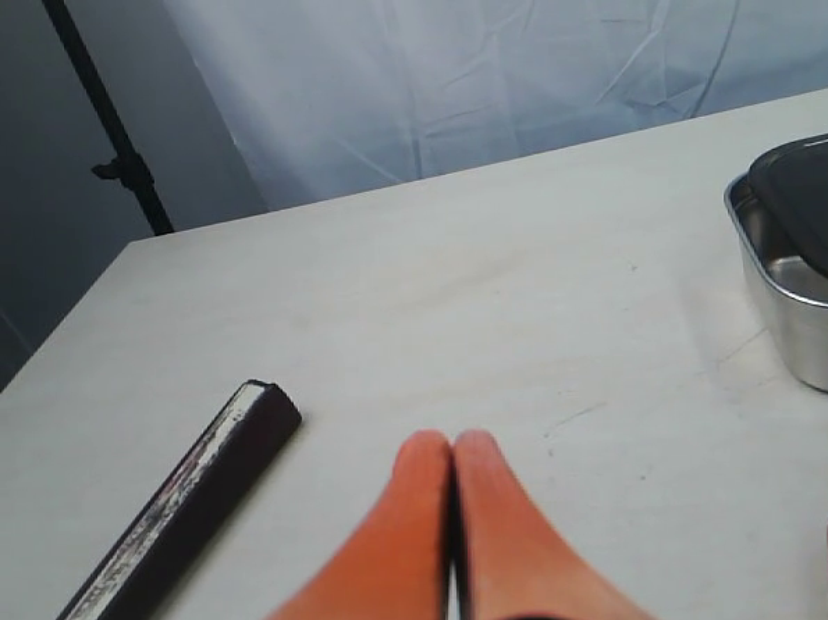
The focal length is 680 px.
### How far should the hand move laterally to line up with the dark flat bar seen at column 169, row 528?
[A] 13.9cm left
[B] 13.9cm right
[A]

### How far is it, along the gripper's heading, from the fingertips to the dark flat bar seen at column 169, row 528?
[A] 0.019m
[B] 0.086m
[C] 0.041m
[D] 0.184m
[D]

